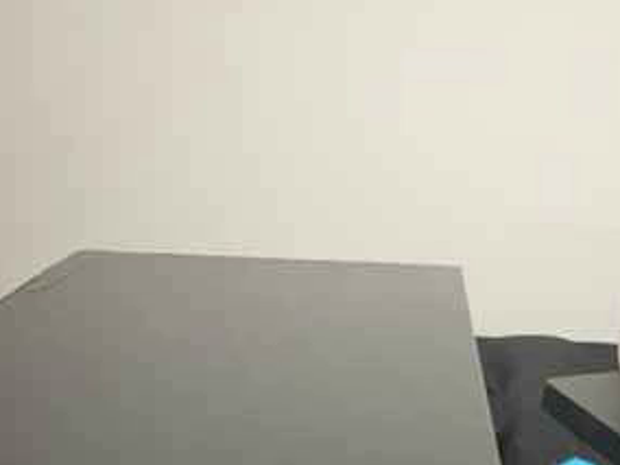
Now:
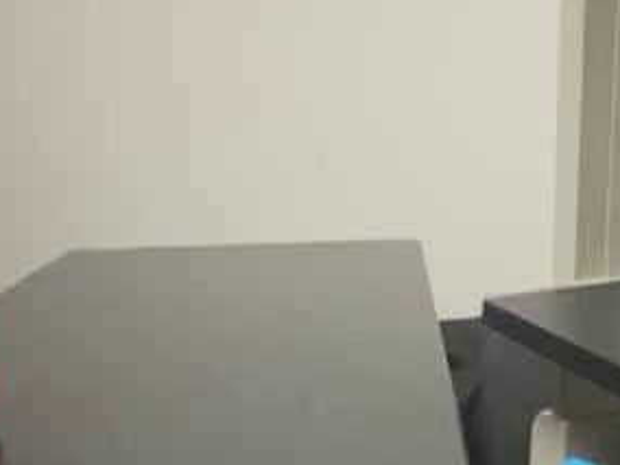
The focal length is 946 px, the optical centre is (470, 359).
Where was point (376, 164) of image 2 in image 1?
[413, 172]
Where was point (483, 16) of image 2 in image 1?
[540, 24]
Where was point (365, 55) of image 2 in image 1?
[412, 56]
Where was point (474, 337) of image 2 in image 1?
[503, 367]
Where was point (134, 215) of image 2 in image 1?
[153, 203]
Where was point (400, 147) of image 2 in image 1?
[440, 156]
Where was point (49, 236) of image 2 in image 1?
[62, 219]
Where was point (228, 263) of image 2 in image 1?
[250, 285]
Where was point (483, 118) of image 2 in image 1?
[530, 133]
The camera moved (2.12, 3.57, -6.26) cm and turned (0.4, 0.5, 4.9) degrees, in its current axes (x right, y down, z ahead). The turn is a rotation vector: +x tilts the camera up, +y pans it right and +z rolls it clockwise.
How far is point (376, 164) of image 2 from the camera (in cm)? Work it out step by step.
Same point in image 1: (413, 172)
Lens distortion: small
With the camera's turn undone = (413, 172) rotated by (-0.4, -0.5, -4.9) degrees = (389, 185)
Shift in y = 185 − 164 = 21 px
Pixels from centre = 185 − 359 = -174 px
Depth = (focal length × move down − pixels from centre × move ahead) / shift = (946 × 3.57 − (-174) × (-6.26)) / 21 = (3377.22 − 1089.24) / 21 = 2287.98 / 21 = 109.0 cm
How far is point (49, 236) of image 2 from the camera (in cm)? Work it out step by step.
Same point in image 1: (62, 219)
Lens distortion: small
With the camera's turn undone = (62, 219) rotated by (-0.4, -0.5, -4.9) degrees = (42, 261)
Shift in y = 261 − 236 = 25 px
Pixels from centre = 261 − 359 = -98 px
Depth = (focal length × move down − pixels from centre × move ahead) / shift = (946 × 3.57 − (-98) × (-6.26)) / 25 = (3377.22 − 613.48) / 25 = 2763.74 / 25 = 110.5 cm
